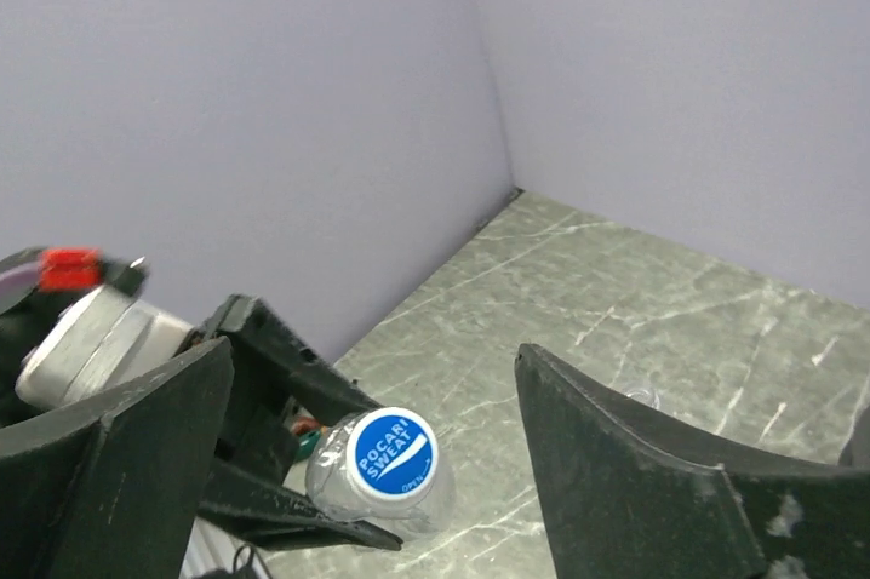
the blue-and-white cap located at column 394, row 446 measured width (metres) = 0.029
